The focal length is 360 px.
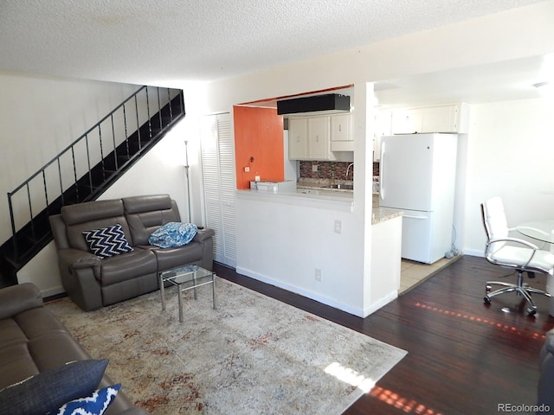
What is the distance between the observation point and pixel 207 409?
2229 mm

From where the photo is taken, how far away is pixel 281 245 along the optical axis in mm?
4121

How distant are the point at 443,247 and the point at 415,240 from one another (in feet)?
1.68

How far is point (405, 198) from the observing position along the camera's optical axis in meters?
4.92

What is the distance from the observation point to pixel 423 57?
2709 mm

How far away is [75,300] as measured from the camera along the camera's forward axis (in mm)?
3799

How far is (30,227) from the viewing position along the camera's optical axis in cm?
459

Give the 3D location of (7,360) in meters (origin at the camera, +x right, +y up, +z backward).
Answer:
(-1.49, -0.85, -1.99)

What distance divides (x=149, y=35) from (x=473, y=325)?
3.58 metres

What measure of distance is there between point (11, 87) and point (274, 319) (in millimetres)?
4253

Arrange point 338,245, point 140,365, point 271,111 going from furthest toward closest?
point 271,111, point 338,245, point 140,365

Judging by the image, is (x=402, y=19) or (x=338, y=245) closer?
(x=402, y=19)

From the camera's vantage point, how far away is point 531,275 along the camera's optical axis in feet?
14.4

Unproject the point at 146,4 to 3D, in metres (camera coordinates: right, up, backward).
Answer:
(-0.74, 1.15, -2.05)

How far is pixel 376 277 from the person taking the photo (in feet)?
11.6

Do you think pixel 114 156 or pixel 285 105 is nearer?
pixel 285 105

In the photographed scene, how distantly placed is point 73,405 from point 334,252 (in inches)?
105

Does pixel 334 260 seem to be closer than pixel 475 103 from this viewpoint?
Yes

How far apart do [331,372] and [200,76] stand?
11.2 feet

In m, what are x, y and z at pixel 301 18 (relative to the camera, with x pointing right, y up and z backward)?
(0.16, 1.21, -2.30)

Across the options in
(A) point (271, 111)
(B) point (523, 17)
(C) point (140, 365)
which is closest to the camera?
(B) point (523, 17)

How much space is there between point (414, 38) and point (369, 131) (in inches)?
30.7

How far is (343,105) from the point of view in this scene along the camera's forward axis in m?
3.69
